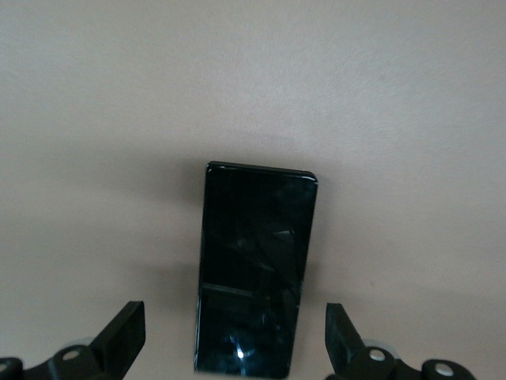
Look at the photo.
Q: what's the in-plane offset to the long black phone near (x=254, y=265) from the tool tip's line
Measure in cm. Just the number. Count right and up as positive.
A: 1.0, 1.2
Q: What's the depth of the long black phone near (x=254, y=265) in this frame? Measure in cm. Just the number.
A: 20.1
